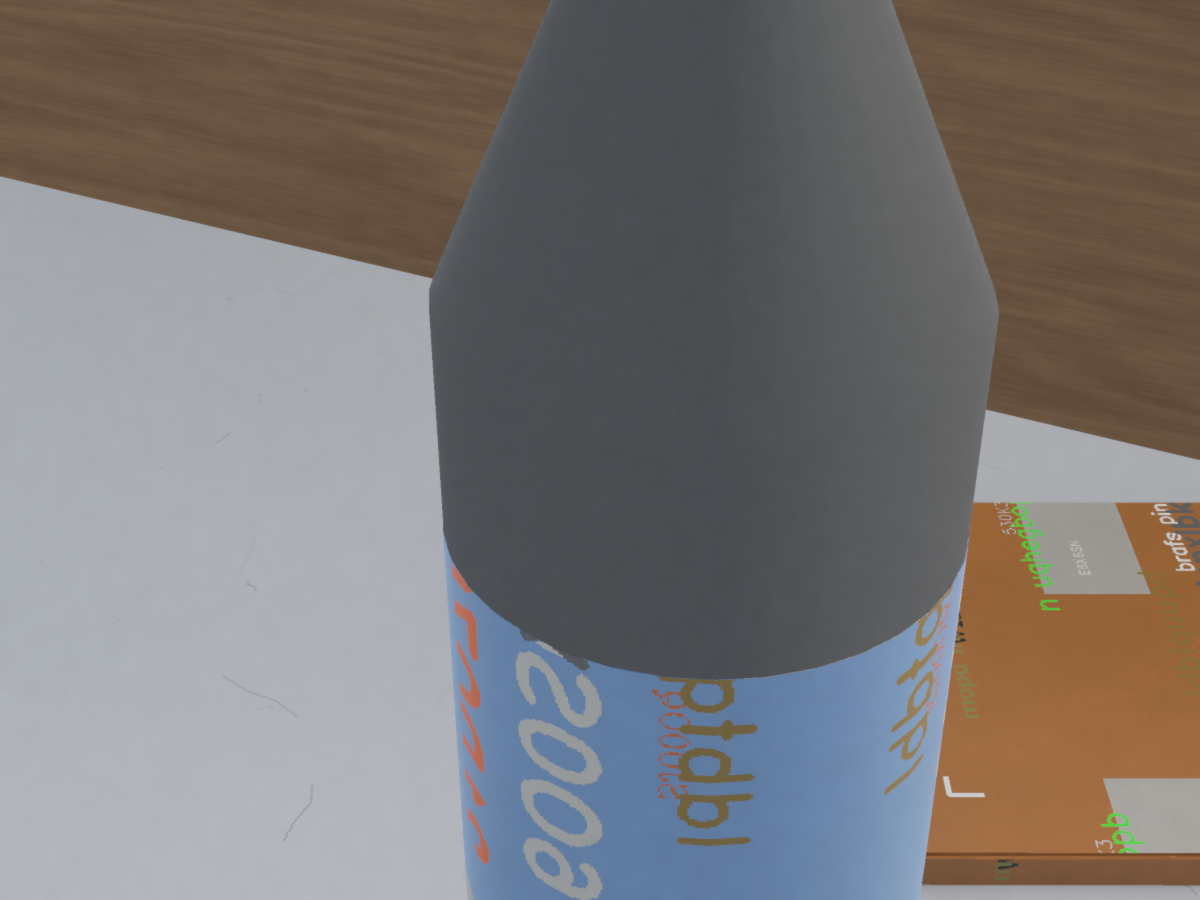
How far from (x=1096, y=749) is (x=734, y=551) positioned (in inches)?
9.16

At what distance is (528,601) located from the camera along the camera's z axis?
23.5 centimetres

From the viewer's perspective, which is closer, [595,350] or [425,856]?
[595,350]

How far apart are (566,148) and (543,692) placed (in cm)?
7.5

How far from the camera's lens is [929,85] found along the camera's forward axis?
0.841 meters

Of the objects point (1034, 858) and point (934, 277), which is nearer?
point (934, 277)

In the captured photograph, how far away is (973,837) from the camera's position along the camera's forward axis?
0.399m

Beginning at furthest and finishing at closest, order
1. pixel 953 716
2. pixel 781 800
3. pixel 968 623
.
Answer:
pixel 968 623 > pixel 953 716 > pixel 781 800

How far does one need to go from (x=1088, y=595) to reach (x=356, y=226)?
65.2cm

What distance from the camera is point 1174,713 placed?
17.01 inches

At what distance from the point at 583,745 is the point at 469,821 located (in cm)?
4.5

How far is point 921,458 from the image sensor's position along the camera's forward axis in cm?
22.3

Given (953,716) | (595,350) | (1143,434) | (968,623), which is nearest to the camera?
(595,350)

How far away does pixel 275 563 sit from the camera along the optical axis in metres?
0.498

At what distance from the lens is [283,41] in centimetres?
99.5

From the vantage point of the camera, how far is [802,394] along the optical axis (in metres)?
0.211

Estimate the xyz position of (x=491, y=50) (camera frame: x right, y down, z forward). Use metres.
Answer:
(-0.056, -0.208, 0.938)

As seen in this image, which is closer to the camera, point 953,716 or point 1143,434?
point 953,716

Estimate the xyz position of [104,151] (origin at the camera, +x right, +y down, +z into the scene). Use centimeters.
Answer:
(-30.2, -18.2, 109.9)

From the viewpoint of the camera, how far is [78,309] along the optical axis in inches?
24.24

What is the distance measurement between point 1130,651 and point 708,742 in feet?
0.803

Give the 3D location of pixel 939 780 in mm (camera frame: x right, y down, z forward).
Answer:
(78, 76, 414)

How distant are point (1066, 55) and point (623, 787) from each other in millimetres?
637
